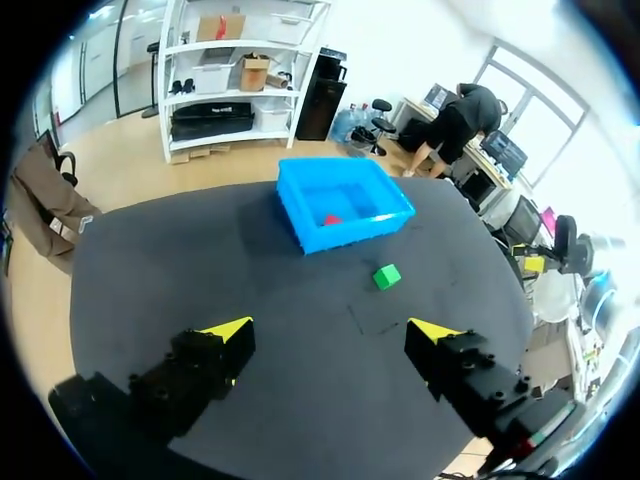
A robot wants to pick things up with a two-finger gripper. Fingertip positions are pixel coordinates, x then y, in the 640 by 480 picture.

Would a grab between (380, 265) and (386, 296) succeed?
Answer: Yes

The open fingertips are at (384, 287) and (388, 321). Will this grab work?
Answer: No

